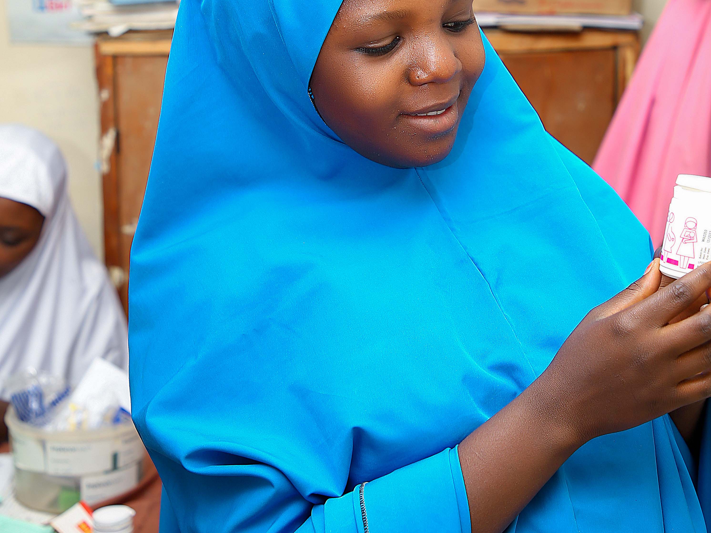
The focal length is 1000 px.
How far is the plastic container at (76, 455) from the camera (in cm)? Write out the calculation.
Edge pixels: (11, 449), (145, 449)
Physical size ≈ 24.3 cm
Size in the image = 145 − 11 = 134 px
Distance = focal length × physical size / size in the image = 1000 × 24.3 / 134 = 181.3 cm
